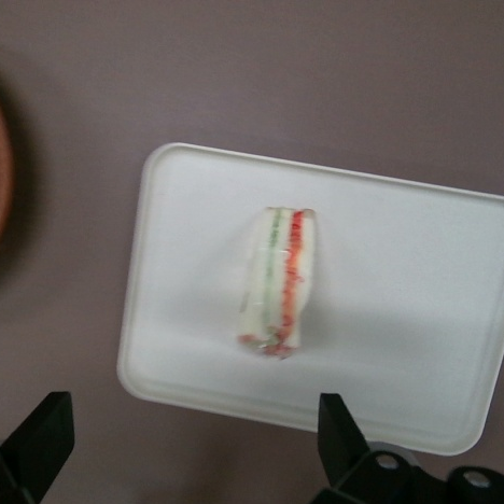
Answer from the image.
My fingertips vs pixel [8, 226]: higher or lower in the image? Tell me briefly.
In the image, the fingertips appear lower than pixel [8, 226].
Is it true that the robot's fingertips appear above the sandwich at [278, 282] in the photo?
No.
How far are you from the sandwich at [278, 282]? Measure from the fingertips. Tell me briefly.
The distance from the fingertips to the sandwich at [278, 282] is 9.4 in.
